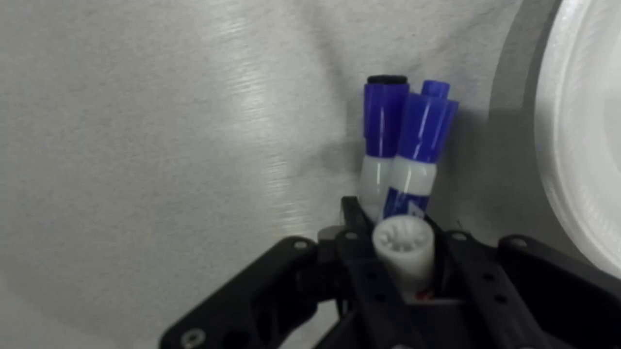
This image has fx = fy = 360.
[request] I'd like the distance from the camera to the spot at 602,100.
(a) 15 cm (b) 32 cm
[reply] (a)
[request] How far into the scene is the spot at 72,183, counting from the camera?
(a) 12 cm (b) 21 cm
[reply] (b)
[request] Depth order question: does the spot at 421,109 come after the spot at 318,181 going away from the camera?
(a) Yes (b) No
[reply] (b)
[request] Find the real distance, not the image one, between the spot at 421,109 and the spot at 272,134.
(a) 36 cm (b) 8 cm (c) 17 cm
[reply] (b)
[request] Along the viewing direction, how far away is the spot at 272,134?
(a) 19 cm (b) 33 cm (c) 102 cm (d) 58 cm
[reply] (a)
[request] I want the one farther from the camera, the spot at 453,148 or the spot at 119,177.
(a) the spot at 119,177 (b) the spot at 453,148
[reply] (a)
